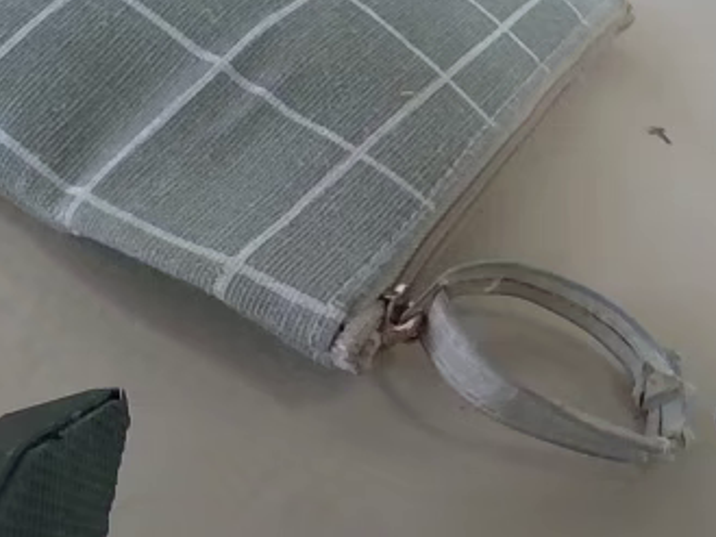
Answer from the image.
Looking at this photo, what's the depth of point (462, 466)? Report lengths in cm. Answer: 15.1 centimetres
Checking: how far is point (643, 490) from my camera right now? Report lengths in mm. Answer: 156 millimetres
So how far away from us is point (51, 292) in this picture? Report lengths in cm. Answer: 16.0 centimetres
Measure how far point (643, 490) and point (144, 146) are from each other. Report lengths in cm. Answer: 11.7 centimetres
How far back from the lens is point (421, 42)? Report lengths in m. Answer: 0.218 metres
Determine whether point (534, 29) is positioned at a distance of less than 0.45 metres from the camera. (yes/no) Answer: yes
